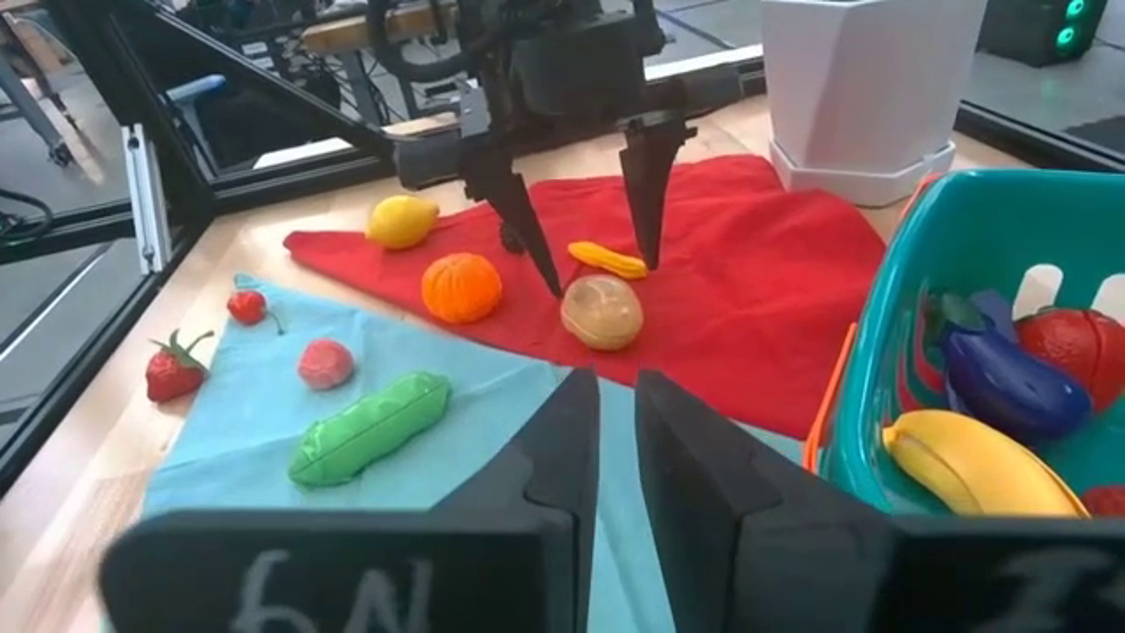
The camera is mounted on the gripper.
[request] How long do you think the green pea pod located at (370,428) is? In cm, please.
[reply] It comes to about 9.1cm.
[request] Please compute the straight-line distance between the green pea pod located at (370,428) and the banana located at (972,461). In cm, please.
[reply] Roughly 26.2cm.
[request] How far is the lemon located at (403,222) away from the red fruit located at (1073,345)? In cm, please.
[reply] Around 41.7cm.
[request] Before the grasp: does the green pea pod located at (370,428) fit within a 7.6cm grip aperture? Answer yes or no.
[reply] Yes.
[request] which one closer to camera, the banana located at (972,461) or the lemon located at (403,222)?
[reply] The banana.
